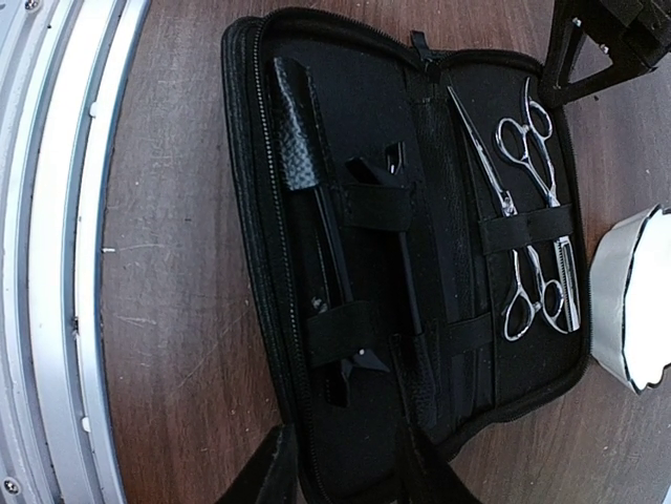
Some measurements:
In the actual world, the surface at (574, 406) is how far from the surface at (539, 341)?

around 9.1 cm

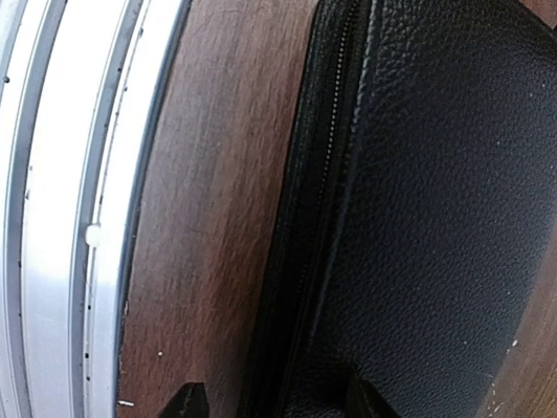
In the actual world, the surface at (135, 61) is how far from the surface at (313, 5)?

around 6.1 cm

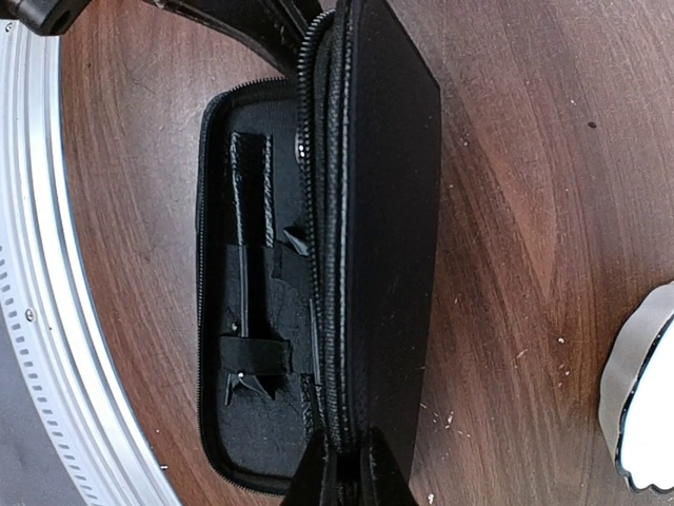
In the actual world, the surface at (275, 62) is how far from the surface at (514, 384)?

around 19.0 cm

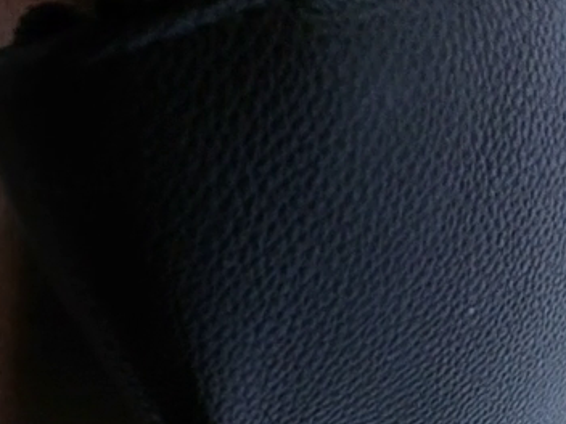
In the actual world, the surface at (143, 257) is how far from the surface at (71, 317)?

around 2.3 cm

